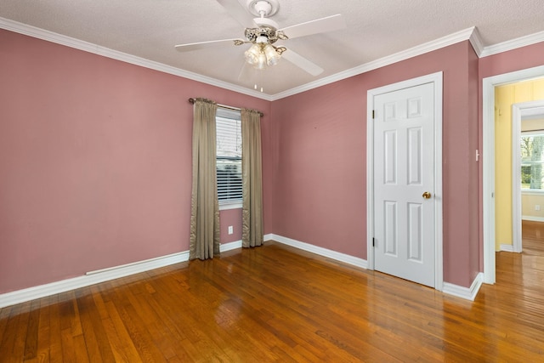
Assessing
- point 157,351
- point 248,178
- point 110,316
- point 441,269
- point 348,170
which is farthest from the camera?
point 248,178

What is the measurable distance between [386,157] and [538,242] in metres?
3.69

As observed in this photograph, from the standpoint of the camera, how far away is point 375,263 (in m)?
3.09

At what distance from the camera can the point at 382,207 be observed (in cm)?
302

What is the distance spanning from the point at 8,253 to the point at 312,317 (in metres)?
2.84

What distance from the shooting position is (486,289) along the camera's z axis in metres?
2.60

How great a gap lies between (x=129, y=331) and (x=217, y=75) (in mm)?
3096

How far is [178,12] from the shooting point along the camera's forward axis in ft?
6.87

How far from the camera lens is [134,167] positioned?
119 inches

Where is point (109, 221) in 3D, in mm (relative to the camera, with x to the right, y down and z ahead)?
(-1863, 457, 2844)

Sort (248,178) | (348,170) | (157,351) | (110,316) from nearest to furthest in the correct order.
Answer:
(157,351) < (110,316) < (348,170) < (248,178)

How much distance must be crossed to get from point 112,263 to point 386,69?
3.94 metres

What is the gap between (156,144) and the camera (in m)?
3.19

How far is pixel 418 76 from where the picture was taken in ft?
8.89

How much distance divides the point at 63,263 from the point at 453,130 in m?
4.20

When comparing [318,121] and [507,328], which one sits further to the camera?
[318,121]

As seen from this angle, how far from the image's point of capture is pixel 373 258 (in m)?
3.10

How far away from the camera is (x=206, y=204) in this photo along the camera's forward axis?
351cm

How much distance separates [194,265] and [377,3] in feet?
11.2

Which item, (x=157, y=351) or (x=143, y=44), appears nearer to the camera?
(x=157, y=351)

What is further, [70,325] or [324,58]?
[324,58]

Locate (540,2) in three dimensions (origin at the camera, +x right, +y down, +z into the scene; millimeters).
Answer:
(2079, -1390, 1926)

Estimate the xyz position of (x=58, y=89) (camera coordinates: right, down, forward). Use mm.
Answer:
(-2175, -934, 2527)
